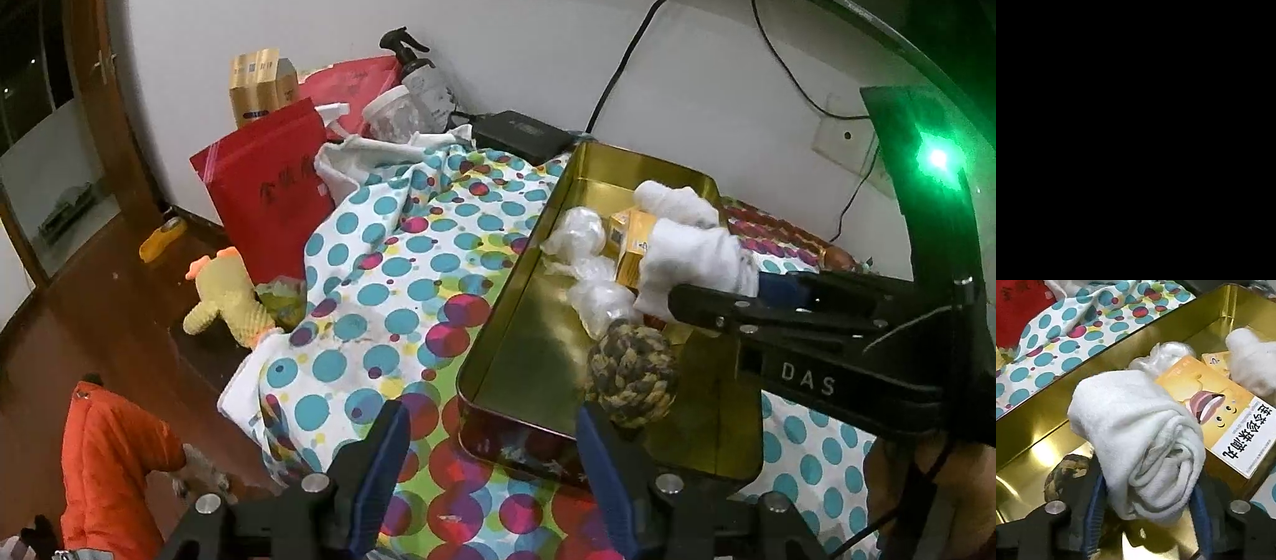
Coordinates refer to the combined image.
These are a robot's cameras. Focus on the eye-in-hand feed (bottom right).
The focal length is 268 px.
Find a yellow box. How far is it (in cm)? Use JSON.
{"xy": [1228, 415], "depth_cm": 15.3}
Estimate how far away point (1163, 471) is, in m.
0.094
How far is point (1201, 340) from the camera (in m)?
0.295
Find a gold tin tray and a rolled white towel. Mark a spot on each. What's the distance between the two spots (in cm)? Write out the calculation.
Gold tin tray: at (1006, 462), depth ≈ 19.8 cm
Rolled white towel: at (1141, 436), depth ≈ 9.3 cm
Difference in the image plane ≈ 12.4 cm
Depth difference = 19.8 - 9.3 = 10.5 cm
Total distance = sqrt(difference in the image plane^2 + depth difference^2) = sqrt(12.4^2 + 10.5^2) = 16.2 cm
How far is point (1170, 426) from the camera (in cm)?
9.6
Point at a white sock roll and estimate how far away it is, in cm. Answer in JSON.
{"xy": [1258, 362], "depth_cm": 17.1}
